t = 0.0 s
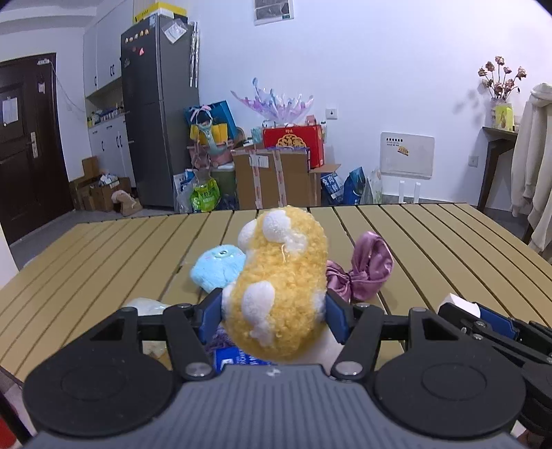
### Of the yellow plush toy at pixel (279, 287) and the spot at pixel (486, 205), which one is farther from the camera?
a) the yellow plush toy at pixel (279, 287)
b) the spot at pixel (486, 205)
b

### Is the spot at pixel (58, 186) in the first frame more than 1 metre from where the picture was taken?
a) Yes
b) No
a

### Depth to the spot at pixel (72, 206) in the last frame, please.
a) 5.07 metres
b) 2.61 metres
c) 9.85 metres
b

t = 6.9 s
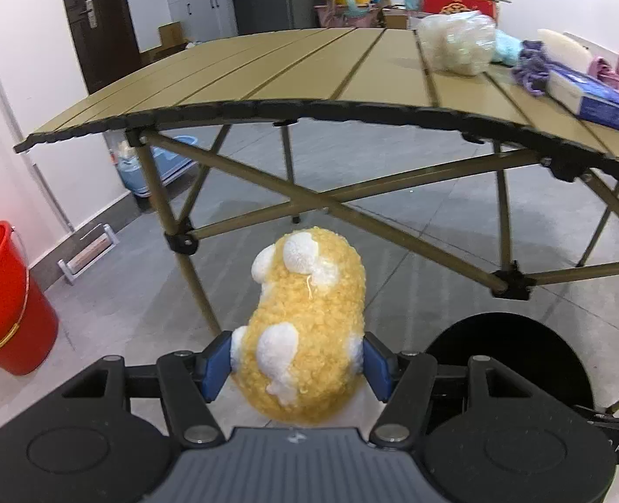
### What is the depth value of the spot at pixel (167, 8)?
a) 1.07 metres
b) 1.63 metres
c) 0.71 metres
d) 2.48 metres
d

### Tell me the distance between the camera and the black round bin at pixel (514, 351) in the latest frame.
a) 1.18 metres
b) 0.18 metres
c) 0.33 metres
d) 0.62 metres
c

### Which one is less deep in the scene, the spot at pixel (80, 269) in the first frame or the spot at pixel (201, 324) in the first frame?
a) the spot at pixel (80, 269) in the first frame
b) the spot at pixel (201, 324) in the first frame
b

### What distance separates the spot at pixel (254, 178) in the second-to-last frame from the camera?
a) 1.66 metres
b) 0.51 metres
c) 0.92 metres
a

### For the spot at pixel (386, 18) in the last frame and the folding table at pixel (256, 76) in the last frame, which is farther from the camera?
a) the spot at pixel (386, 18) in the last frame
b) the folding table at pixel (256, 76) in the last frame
a

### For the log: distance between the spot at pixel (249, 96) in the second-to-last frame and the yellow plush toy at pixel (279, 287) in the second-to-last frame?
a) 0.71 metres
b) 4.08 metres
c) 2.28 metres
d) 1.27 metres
c

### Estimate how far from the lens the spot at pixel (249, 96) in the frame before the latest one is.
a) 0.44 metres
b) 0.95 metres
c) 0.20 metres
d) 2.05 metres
d

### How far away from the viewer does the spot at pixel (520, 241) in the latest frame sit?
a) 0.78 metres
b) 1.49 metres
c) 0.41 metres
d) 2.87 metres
a

